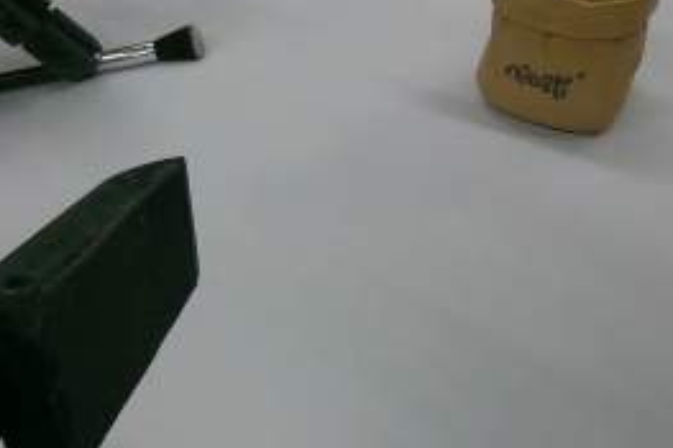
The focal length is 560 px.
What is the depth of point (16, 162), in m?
0.309
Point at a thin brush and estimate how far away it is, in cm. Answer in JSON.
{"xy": [177, 47], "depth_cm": 36.3}
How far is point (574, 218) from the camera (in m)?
0.246
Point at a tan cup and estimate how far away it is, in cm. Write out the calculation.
Position in the image: (564, 52)
Edge pixels: (494, 9), (639, 51)
Apparent size = √((639 − 494)² + (51 − 9)²) = 151 px
Actual size ≈ 7.0 cm
Depth = focal length × actual size ÷ apparent size = 560 × 7.0 ÷ 151 = 26.0 cm
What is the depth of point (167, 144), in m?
0.310
